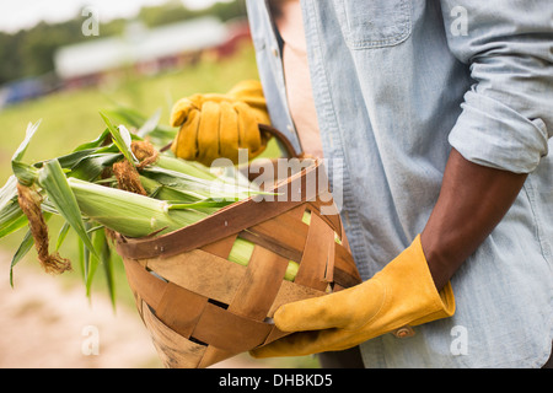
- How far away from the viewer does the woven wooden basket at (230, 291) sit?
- Maybe 95 cm.
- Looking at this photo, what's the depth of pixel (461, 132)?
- Pixel (461, 132) sits about 97 cm away.
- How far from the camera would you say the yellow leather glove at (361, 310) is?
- Approximately 97 cm.
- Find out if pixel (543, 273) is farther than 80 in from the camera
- No.
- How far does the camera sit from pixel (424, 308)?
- Maybe 99 cm.
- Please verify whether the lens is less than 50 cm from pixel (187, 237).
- No.
